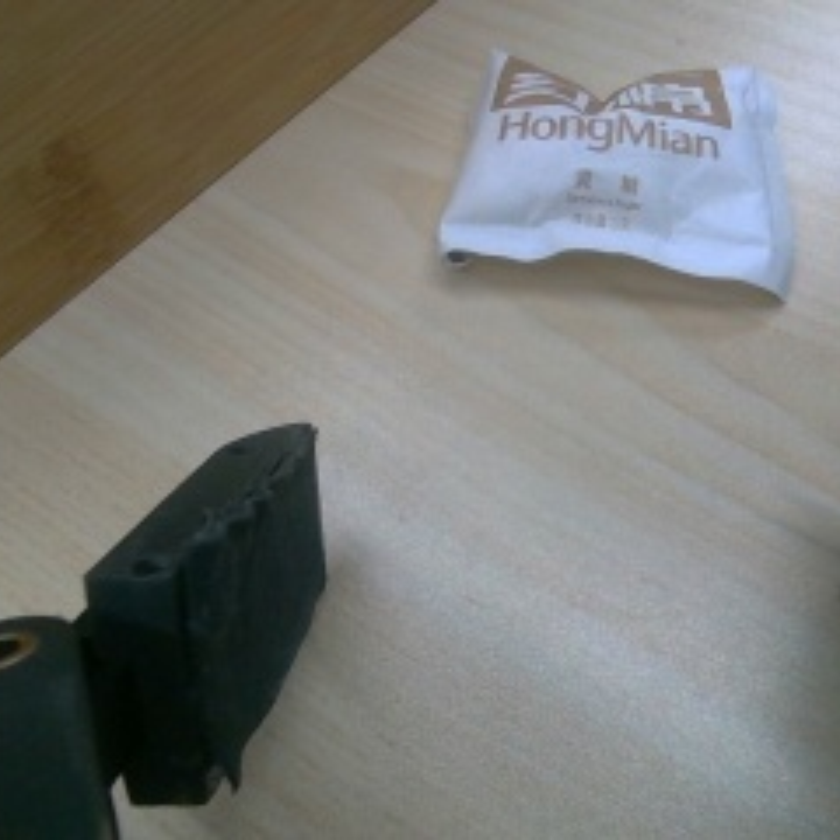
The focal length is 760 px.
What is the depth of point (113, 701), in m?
0.060
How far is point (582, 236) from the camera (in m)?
0.123
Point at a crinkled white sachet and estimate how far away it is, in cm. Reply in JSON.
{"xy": [624, 166], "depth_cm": 12.4}
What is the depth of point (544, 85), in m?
0.133
